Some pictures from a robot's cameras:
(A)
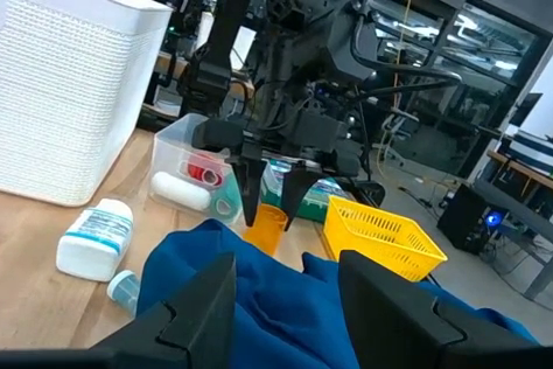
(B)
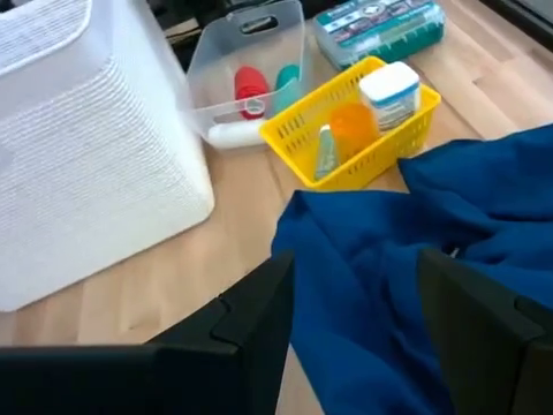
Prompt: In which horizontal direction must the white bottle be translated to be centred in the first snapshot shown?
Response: Right.

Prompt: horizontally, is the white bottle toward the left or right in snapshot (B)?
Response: Right.

